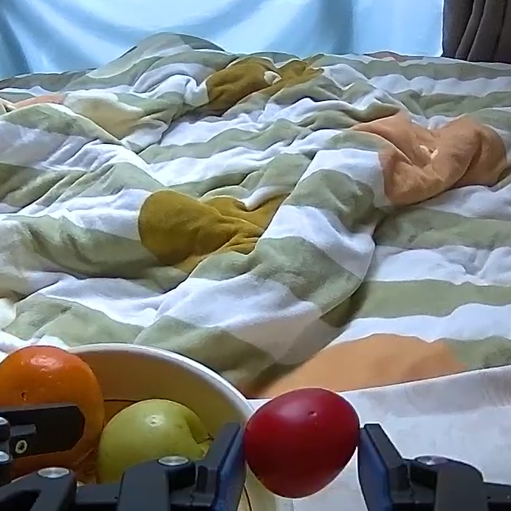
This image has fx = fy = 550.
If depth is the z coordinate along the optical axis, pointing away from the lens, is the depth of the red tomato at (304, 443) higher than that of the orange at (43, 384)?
no

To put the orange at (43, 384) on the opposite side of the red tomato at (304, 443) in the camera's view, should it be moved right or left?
right

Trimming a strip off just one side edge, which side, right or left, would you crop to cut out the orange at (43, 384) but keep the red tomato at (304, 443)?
left

